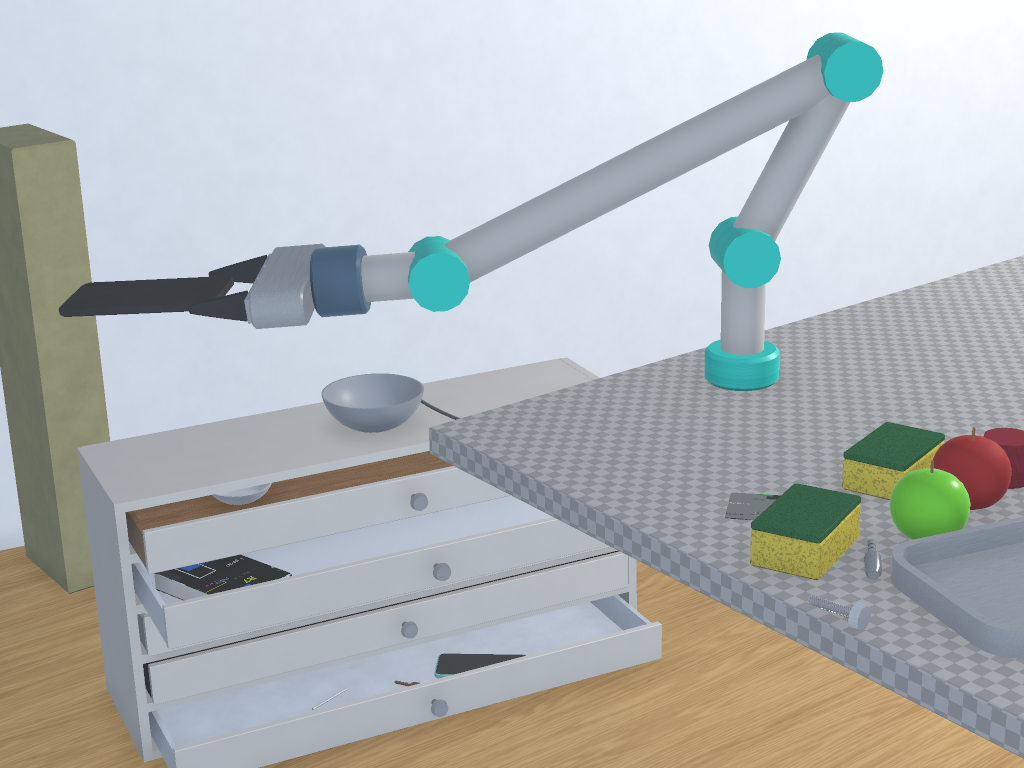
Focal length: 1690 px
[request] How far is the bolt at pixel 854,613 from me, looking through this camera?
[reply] 1.2 m
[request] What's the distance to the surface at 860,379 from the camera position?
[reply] 1.8 m
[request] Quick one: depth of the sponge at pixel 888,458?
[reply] 1.5 m
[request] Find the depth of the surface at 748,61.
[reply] 3.7 m
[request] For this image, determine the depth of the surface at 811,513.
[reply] 1.4 m
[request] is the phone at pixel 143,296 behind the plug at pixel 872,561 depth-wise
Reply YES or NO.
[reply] YES
